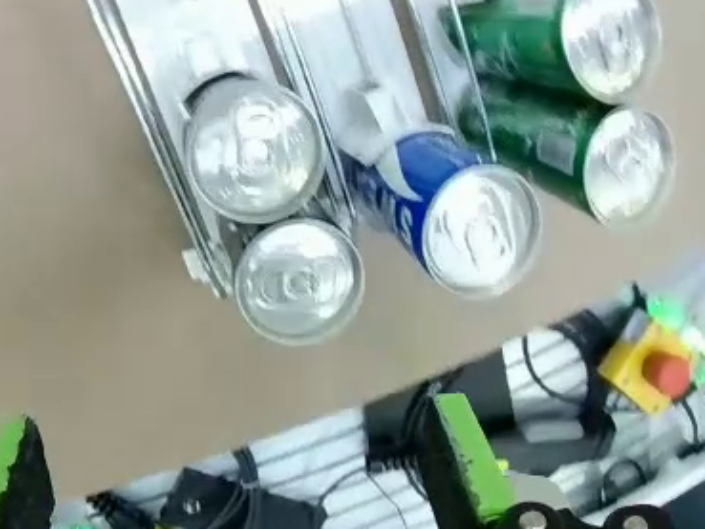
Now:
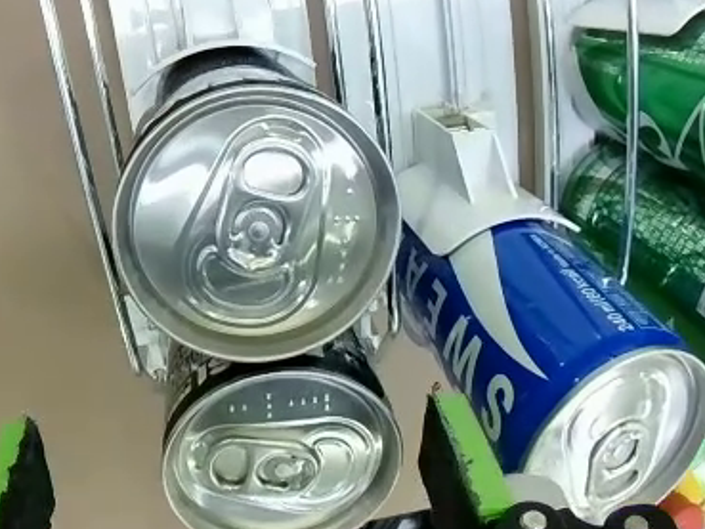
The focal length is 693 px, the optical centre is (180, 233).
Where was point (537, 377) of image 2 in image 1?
[419, 201]
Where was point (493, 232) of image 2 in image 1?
[397, 144]
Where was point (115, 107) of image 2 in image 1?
[154, 128]
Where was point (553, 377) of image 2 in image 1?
[426, 197]
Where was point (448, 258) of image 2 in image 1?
[374, 166]
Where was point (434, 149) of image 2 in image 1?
[360, 108]
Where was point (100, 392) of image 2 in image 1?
[180, 328]
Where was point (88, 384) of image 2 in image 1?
[171, 324]
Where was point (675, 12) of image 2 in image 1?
out of view
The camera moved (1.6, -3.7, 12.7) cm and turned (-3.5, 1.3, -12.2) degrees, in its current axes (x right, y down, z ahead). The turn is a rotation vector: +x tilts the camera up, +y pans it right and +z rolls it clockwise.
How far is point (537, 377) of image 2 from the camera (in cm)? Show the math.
Match in image 1: (419, 201)
Lens distortion: too large to triangulate
Estimated depth ≈ 12.6 cm
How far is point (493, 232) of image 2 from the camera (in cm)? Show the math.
Match in image 1: (397, 144)
Lens distortion: too large to triangulate
Estimated depth ≈ 17.3 cm
